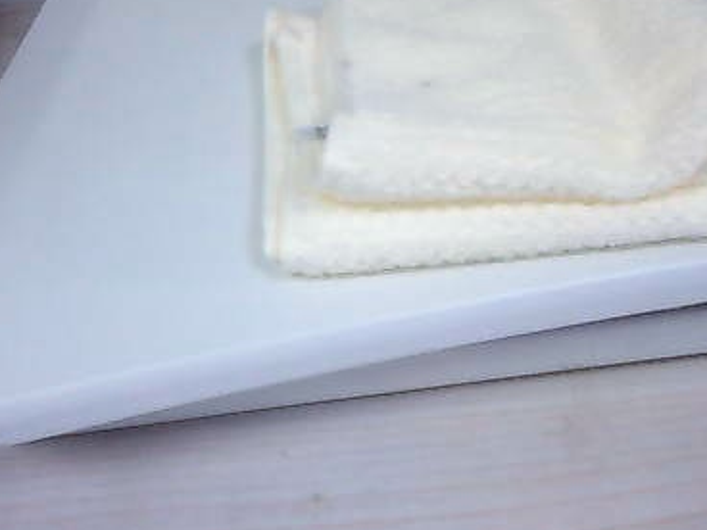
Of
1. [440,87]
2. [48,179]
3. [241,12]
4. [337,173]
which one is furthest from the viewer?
[241,12]

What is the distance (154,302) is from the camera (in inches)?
10.46

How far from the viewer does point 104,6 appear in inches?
18.37

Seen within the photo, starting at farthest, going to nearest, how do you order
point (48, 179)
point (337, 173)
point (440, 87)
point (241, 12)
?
1. point (241, 12)
2. point (48, 179)
3. point (440, 87)
4. point (337, 173)

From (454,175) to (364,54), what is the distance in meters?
0.094

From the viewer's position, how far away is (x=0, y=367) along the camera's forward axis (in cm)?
25.0

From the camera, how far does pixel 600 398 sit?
28.9cm

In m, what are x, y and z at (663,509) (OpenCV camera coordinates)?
(0.090, 0.071, 0.254)

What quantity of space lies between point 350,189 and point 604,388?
11.2cm

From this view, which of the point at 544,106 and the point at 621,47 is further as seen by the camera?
the point at 621,47

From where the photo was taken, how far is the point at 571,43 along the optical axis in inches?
12.14

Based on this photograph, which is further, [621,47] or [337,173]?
[621,47]

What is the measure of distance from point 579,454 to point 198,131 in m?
0.189

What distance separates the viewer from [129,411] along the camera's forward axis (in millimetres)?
248

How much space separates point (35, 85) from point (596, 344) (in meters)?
0.271

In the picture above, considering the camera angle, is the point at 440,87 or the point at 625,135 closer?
the point at 625,135

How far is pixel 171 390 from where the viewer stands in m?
0.247

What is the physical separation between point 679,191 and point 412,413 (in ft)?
0.364

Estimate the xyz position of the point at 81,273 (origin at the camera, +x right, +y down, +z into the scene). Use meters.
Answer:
(-0.087, 0.003, 0.280)

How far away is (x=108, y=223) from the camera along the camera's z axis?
0.988 ft

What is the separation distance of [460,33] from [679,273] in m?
0.129

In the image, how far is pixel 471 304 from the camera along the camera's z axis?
0.254 meters

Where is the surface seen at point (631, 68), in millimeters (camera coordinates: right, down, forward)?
(92, -65, 287)
